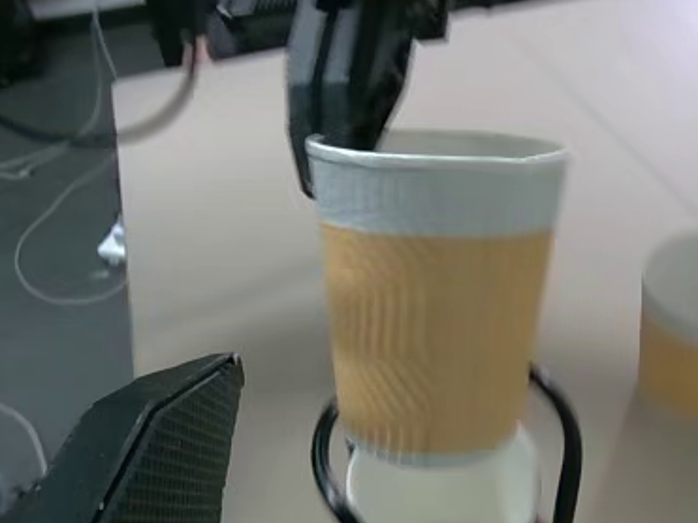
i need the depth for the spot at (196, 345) 0.470 m
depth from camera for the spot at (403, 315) 0.193 m
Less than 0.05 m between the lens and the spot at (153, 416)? no
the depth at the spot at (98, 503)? 0.066 m
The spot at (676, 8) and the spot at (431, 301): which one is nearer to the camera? the spot at (431, 301)
